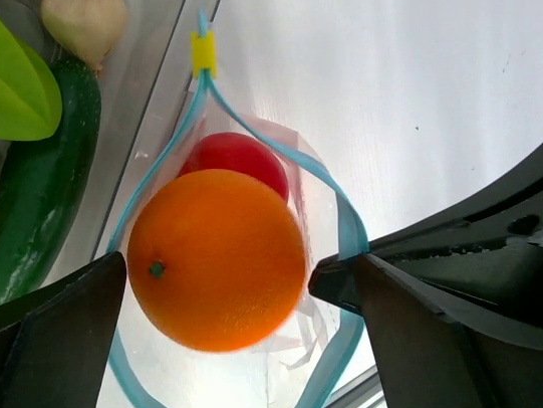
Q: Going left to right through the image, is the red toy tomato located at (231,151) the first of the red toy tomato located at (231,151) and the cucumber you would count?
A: no
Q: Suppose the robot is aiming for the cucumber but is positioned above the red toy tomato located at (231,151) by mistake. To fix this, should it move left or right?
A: left
